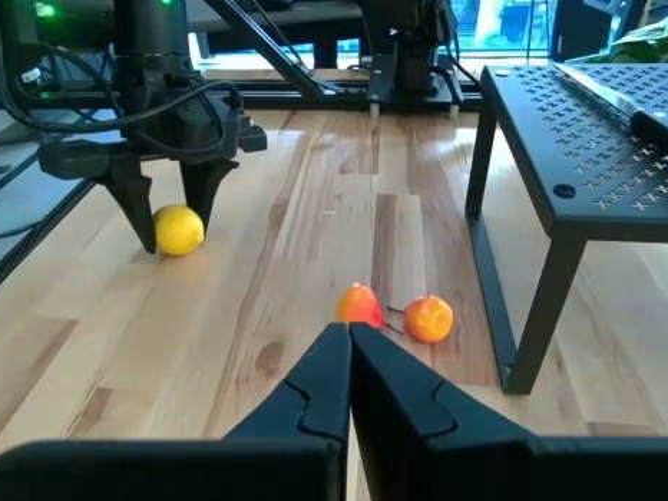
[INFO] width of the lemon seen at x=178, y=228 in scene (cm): 3.9
